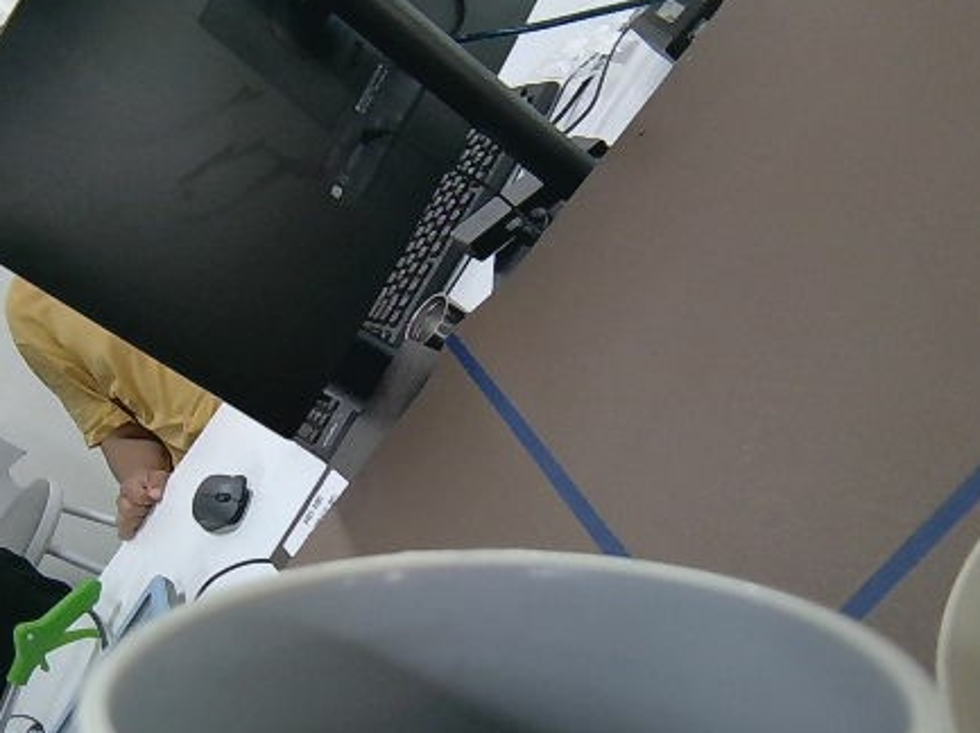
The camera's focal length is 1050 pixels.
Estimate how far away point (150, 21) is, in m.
0.701
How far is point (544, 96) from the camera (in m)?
1.051
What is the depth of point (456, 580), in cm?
13.9
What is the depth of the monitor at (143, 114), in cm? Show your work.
Real size ≈ 31.1 cm
Endpoints: (2, 29), (391, 265)
Size in the image = √((391 - 2)² + (265 - 29)²) = 455 px
Depth = focal length × real size / size in the image = 1050 × 31.1 / 455 = 71.8 cm
